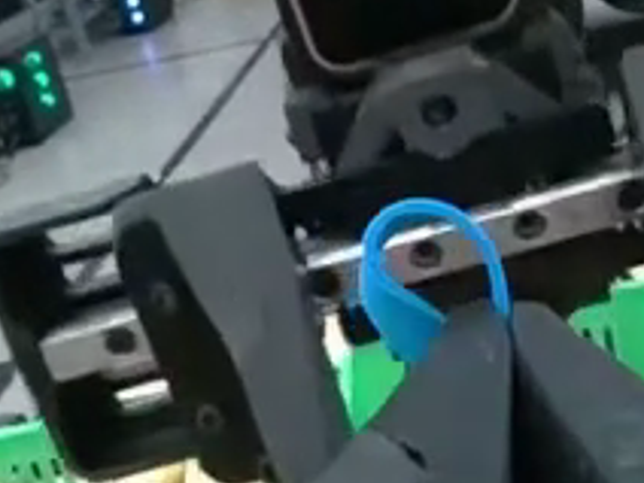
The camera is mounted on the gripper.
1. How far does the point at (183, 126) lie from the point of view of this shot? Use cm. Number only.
432.6
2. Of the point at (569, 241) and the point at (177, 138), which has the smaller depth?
point at (569, 241)
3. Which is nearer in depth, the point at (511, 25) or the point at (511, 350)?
point at (511, 350)
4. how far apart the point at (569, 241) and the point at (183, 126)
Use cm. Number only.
421.9
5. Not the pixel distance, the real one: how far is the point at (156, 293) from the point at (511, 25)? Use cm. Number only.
8.5
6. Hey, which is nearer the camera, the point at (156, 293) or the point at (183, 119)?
point at (156, 293)
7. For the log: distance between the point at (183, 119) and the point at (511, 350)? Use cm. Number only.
440.9
